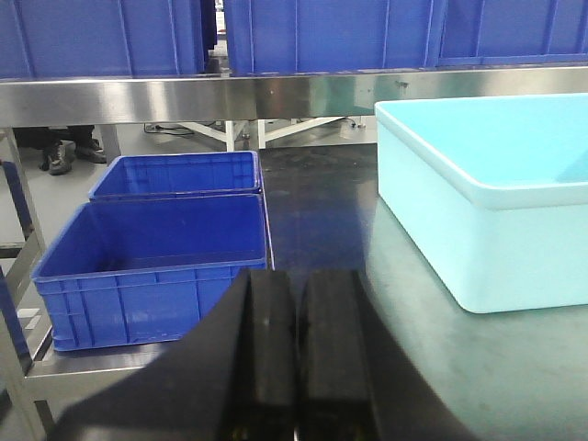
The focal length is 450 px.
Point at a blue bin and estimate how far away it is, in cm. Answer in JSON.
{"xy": [300, 36], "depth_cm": 66.1}
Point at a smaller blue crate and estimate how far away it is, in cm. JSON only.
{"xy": [153, 176], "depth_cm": 115.0}
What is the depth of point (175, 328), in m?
0.818
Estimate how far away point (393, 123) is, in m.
0.405
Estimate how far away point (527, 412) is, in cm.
24.7
